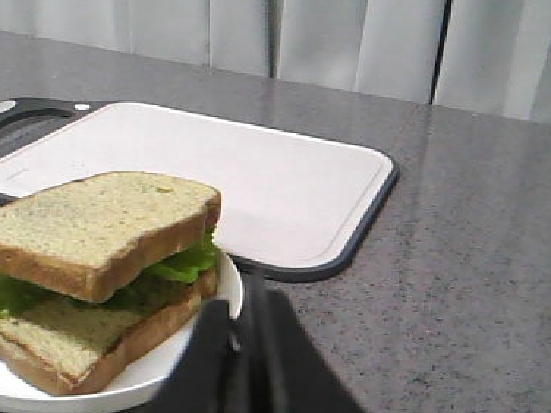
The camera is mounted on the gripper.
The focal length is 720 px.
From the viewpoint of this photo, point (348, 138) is 0.716 meters away.
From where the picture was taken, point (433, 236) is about 0.547 meters away.
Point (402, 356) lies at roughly 0.418 meters from the camera.
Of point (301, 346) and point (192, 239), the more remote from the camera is point (192, 239).
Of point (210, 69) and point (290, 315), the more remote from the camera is point (210, 69).
